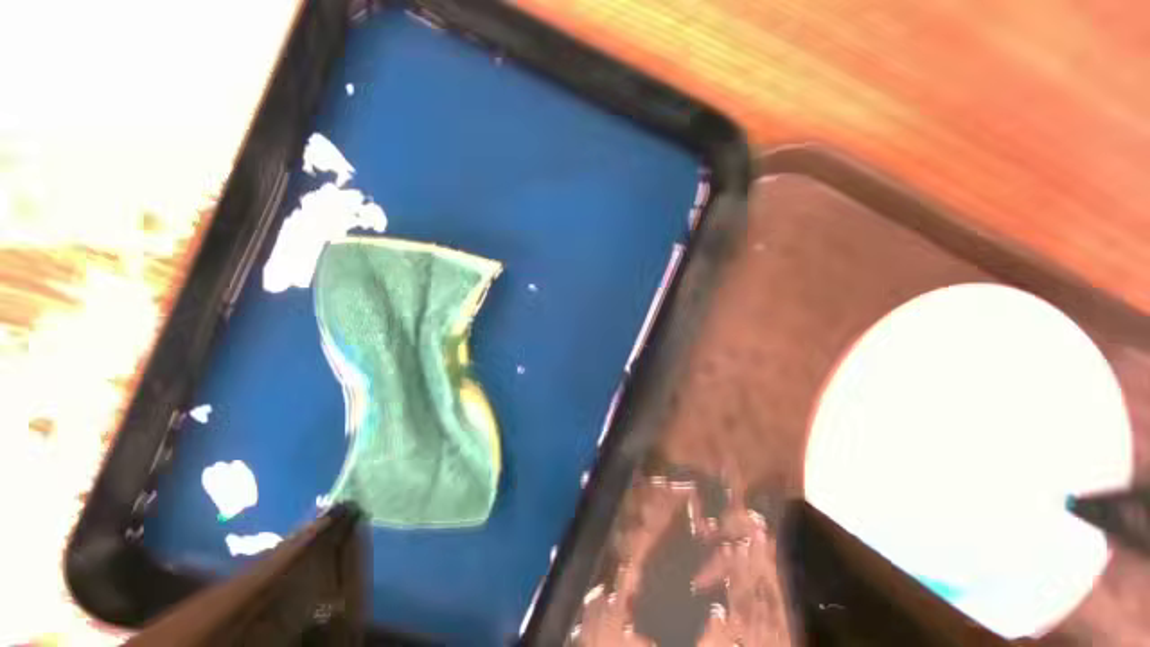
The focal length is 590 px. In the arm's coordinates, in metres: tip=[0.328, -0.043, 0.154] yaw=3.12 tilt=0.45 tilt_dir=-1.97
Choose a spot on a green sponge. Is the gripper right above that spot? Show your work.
Green sponge: pixel (401, 290)
Where the gripper would land: (506, 384)
Offset right in the picture ≈ -0.042 m
Offset up in the picture ≈ 0.041 m
Picture right, in the arm's axes = (cos(yaw), sin(yaw)) = (cos(3.12), sin(3.12)) = (-1.000, 0.022)
Picture up, in the arm's axes = (-sin(yaw), cos(yaw)) = (-0.022, -1.000)
Move = offset right · picture right + offset up · picture up = -0.042 · (-1.000, 0.022) + 0.041 · (-0.022, -1.000) = (0.041, -0.042) m
New position = tip + move = (0.328, -0.043) + (0.041, -0.042) = (0.369, -0.085) m
Length of the move = √(0.041² + (-0.042)²) = 0.059 m
Lined up (within 0.02 m)? 0.059 ≥ 0.02, so no
